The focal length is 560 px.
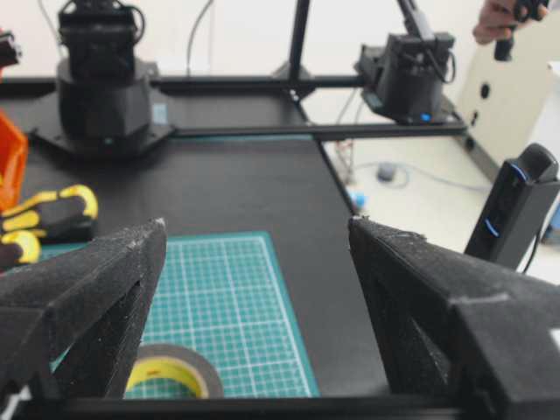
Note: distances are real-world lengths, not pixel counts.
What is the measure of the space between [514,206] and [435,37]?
1.719ft

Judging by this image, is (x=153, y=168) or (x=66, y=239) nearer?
(x=66, y=239)

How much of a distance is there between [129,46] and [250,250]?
323 mm

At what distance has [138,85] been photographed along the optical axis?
756 millimetres

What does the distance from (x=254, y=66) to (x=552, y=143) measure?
1055 mm

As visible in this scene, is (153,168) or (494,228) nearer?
(494,228)

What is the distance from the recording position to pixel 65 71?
75.1 cm

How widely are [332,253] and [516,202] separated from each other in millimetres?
286

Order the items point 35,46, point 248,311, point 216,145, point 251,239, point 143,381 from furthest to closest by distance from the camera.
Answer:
1. point 35,46
2. point 216,145
3. point 251,239
4. point 248,311
5. point 143,381

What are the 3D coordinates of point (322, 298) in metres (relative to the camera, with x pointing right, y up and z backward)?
(0.058, -0.101, -0.611)

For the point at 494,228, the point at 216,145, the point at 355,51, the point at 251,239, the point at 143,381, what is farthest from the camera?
the point at 355,51

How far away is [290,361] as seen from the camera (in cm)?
54.3

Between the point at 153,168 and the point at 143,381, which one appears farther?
the point at 153,168

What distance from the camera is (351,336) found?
57.6 centimetres

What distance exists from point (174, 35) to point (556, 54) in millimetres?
1255

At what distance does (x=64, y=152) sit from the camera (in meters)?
0.76

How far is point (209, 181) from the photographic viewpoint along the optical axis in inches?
29.41

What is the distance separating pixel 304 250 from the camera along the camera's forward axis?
0.67 meters

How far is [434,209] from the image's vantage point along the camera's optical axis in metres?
1.92

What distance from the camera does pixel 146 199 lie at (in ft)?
2.31

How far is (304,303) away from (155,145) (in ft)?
1.06

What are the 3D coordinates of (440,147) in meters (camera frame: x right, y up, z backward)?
(0.689, 0.238, -2.239)

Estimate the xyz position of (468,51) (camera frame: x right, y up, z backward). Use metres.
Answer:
(0.790, 0.617, -2.202)
